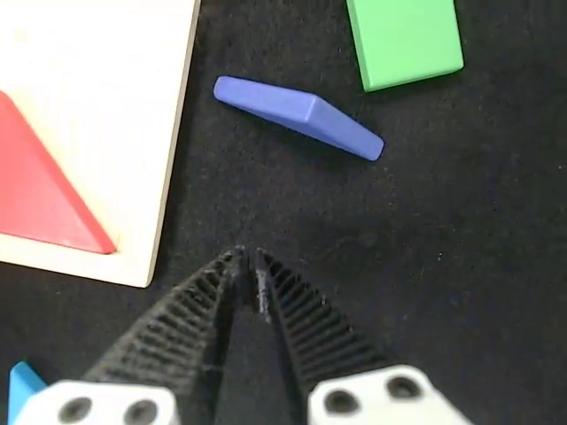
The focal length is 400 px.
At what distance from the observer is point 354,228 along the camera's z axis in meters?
0.16

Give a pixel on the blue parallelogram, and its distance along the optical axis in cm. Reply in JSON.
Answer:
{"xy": [297, 116], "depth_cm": 13.0}

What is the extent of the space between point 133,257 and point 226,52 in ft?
0.28

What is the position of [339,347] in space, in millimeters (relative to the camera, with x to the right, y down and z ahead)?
(14, 31, 89)

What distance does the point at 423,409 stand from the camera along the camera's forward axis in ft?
0.24

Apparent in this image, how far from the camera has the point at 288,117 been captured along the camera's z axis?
5.23 inches

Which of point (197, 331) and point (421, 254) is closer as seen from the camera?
point (197, 331)

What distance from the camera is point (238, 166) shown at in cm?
15.6

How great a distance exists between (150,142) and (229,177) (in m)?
0.03

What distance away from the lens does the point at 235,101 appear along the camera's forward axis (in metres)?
0.15

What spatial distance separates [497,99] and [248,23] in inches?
4.00

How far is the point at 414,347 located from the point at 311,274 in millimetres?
53

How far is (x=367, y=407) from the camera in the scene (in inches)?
2.86

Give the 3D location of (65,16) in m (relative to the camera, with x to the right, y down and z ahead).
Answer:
(-0.077, -0.069, 0.146)

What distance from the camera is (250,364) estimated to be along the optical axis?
164 mm

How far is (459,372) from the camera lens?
170 millimetres

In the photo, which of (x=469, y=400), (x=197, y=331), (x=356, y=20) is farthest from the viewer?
(x=469, y=400)

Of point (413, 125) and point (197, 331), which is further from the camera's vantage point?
point (413, 125)
